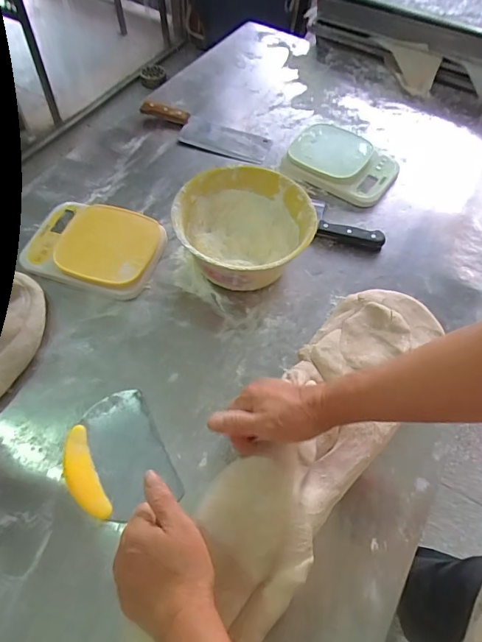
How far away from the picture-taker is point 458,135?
0.904 m

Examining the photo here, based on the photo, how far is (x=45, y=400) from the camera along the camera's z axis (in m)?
0.549

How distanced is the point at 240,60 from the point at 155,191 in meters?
0.516

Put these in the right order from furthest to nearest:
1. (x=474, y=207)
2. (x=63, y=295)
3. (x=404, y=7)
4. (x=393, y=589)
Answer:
1. (x=404, y=7)
2. (x=474, y=207)
3. (x=63, y=295)
4. (x=393, y=589)

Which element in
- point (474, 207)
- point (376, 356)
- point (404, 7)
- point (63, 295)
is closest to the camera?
point (376, 356)

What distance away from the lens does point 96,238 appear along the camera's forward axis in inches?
26.22

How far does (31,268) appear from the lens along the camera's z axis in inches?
25.44

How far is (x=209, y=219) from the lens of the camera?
2.185ft

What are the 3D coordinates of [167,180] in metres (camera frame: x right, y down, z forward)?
(-0.134, -0.259, 0.777)

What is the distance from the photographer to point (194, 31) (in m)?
2.399

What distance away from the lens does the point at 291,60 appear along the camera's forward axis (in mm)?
1028

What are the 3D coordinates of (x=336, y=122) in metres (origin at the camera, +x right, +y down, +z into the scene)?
(0.198, -0.411, 0.877)

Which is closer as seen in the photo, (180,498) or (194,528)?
(194,528)

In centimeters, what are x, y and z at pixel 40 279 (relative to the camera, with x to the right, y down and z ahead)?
(-30.4, -6.3, 64.3)

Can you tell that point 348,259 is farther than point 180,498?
Yes

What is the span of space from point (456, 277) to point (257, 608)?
1.808ft

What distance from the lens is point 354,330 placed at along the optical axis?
58.4 centimetres

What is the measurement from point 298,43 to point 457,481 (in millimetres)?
1282

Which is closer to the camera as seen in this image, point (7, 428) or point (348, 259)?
point (7, 428)

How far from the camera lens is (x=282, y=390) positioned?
43.2 centimetres

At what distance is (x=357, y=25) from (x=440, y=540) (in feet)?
4.537

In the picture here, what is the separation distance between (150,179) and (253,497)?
0.588 m

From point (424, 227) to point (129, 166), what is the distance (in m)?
0.543
